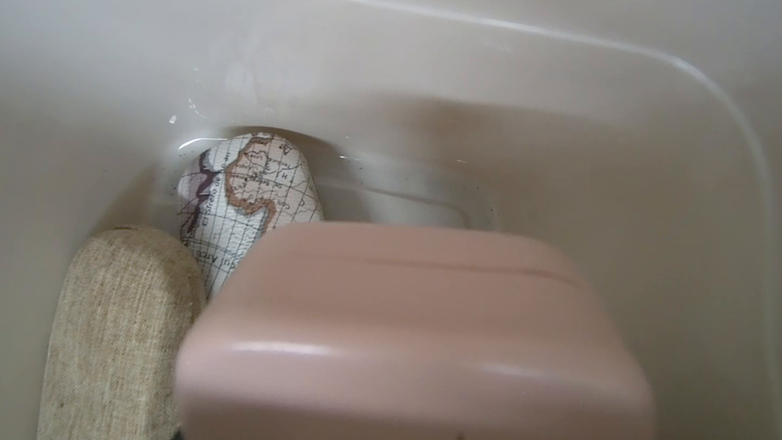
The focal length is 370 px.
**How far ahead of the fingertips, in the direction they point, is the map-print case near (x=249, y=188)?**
6.9 centimetres.

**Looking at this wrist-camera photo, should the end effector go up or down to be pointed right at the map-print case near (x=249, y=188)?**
Needs to go up.

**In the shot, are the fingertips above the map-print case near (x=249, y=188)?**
No.

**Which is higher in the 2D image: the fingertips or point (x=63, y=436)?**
The fingertips are higher in the 2D image.

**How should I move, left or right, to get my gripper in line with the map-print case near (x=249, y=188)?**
Going by the photo, left.

